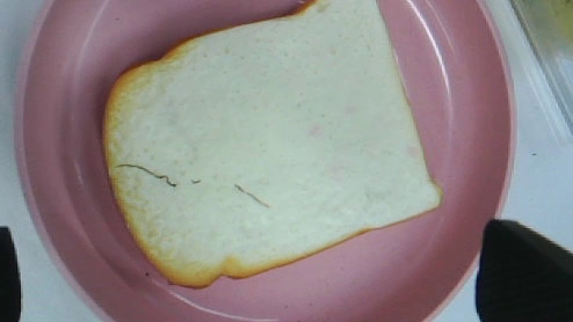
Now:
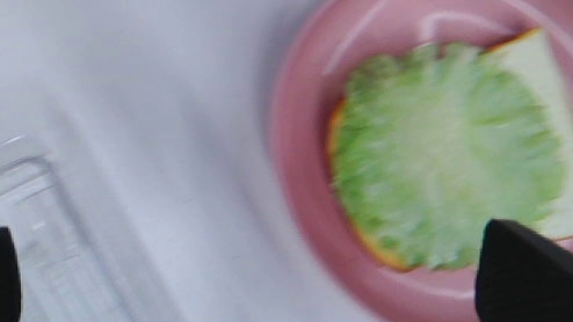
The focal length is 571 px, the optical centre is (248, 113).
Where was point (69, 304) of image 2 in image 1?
out of view
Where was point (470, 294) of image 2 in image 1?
[286, 295]
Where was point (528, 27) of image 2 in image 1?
out of view
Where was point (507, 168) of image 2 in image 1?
[321, 148]
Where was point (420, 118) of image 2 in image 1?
[215, 92]
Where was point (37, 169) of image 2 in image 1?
out of view
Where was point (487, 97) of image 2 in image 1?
[297, 62]
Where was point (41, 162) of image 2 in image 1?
out of view
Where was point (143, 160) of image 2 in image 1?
out of view
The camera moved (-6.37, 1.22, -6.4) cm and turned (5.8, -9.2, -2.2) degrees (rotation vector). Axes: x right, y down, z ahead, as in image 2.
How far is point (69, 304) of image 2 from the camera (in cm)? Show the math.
Match in image 1: out of view, so can't triangulate
Estimated depth ≈ 30.8 cm
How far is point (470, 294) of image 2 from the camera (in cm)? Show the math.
Match in image 1: (286, 295)
Lens distortion: small
Without the rotation = (286, 295) rotated by (-5.8, 9.2, 2.2) degrees = (375, 370)
Parallax in x = 375 − 470 = -95 px
Pixels from centre = 375 − 248 = 127 px
Depth = (focal length × move right − pixels from centre × move ahead) / parallax = (571 × (-6.37) − 127 × (-6.4)) / (-95) = (-3637.27 − (-812.8)) / (-95) = -2824.47 / (-95) = 29.7 cm
